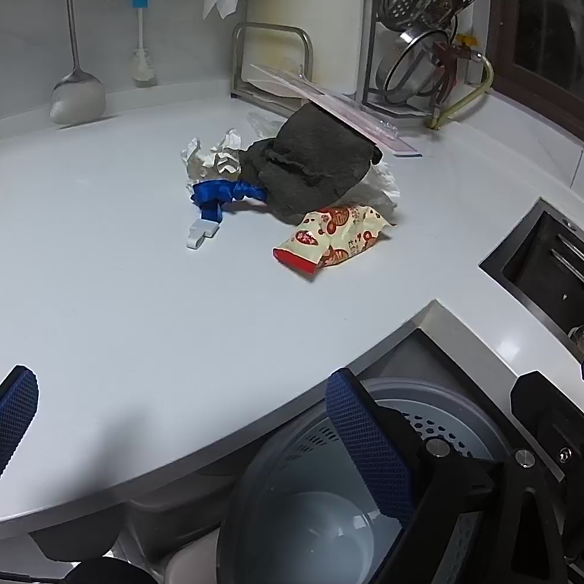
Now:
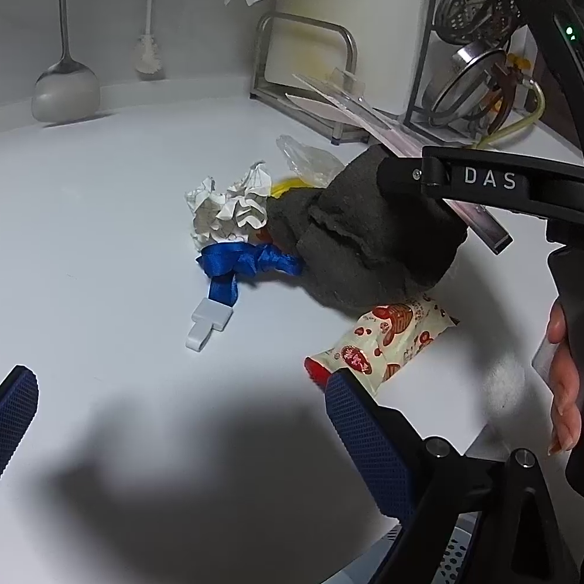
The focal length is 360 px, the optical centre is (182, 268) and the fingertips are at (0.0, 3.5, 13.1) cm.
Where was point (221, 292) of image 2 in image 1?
[210, 215]
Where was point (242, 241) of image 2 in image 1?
[222, 179]
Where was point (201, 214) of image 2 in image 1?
[192, 167]
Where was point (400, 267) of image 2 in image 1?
[331, 178]
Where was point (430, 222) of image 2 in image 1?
[347, 144]
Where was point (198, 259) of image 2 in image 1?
[191, 197]
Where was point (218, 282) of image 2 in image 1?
[207, 209]
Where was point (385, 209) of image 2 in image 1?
[317, 143]
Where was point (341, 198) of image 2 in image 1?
[287, 141]
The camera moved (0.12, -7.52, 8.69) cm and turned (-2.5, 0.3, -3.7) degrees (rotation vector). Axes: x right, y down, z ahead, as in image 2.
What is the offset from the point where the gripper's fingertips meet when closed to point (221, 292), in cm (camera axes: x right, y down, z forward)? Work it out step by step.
Same point in image 1: (210, 215)
Lens distortion: small
Corrected for the turn = (210, 215) rotated by (2.5, -0.3, 3.7) degrees = (212, 201)
Disparity in y = 201 - 292 = -91 px
Pixels from centre = 201 - 268 = -67 px
Depth = (focal length · move down - pixels from centre · move ahead) / disparity = (360 · (-7.52) - (-67) · 8.69) / (-91) = (-2707.2 - (-582.23)) / (-91) = -2124.97 / (-91) = 23.4 cm
Right of the camera = (x - centre x) · depth / focal length = (221 - 182) · 23.4 / 360 = 2.5 cm
Down from the camera = (y - centre y) · depth / focal length = (292 - 268) · 23.4 / 360 = 1.6 cm
From the fingertips = (right, down, depth) - fingertips = (2.5, 1.6, 23.4) - (0.0, 3.5, 13.1) = (2.5, -1.9, 10.3) cm
Between the fingers? no
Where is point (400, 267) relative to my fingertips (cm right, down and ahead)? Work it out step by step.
Same point in image 1: (331, 178)
Lens distortion: too large to triangulate
Depth ≈ 17.3 cm
Right of the camera ≈ 12.1 cm
Down from the camera ≈ -0.1 cm
From the fingertips = (right, down, depth) - fingertips = (12.1, -0.1, 17.3) - (0.0, 3.5, 13.1) = (12.1, -3.6, 4.2) cm
Between the fingers? no
